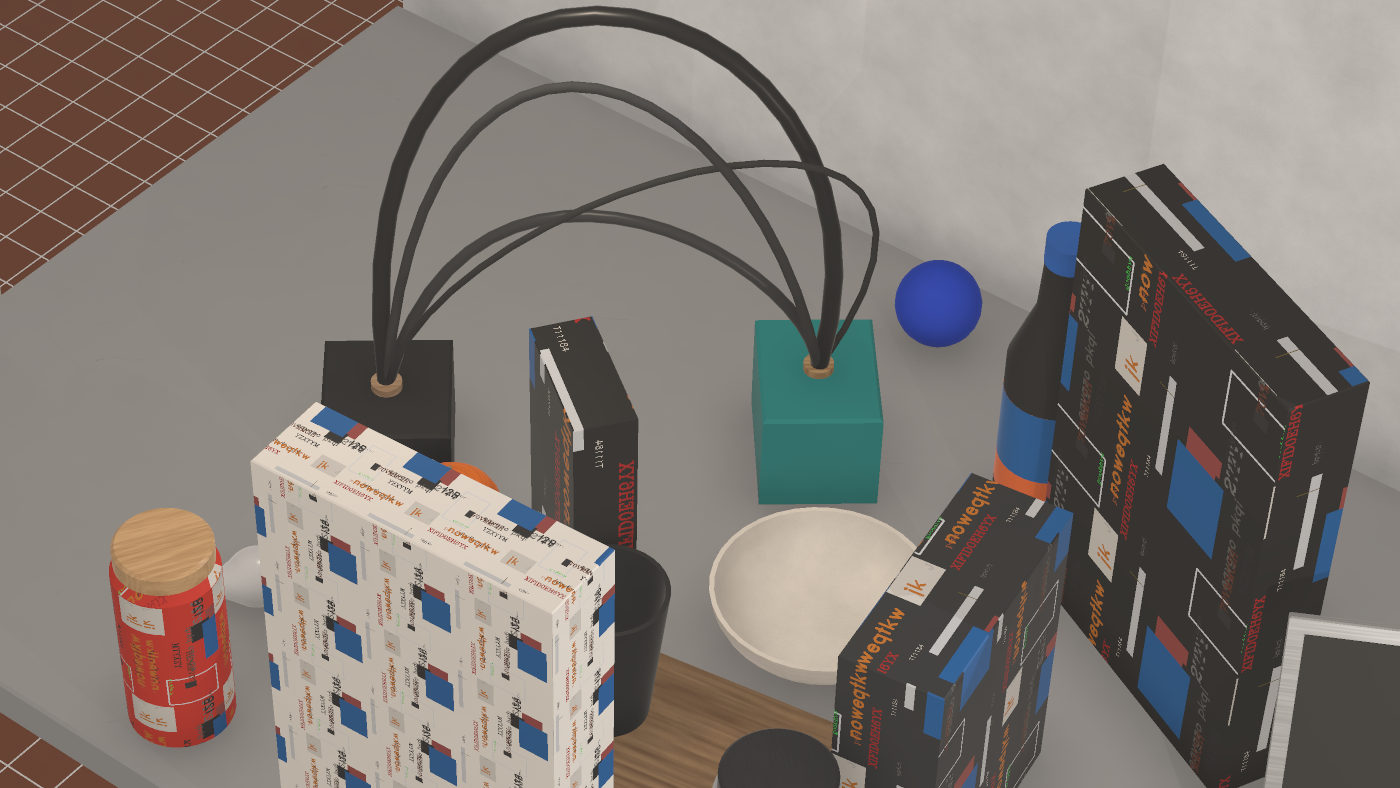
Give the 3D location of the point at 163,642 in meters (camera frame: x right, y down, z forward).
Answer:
(-0.298, 0.138, 1.906)

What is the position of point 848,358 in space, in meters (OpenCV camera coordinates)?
(0.092, -0.022, 2.121)

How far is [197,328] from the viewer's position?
2236mm

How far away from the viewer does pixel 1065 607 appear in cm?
206.7

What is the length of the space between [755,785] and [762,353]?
411mm

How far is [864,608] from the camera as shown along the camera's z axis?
2.06 m

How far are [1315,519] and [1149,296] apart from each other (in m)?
0.15

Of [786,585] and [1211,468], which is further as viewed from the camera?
[786,585]

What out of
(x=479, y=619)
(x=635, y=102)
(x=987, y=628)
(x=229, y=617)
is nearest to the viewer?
(x=479, y=619)

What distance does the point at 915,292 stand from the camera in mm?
2205

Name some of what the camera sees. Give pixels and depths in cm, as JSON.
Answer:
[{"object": "box", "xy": [957, 650], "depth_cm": 177.4}]

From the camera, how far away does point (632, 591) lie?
197.7 cm

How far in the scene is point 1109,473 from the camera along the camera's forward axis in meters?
1.96

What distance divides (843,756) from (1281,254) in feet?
1.65

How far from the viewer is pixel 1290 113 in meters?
2.06

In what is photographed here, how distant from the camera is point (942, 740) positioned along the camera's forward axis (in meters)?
1.77

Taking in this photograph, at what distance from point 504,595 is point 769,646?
0.42m

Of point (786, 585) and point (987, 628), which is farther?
point (786, 585)
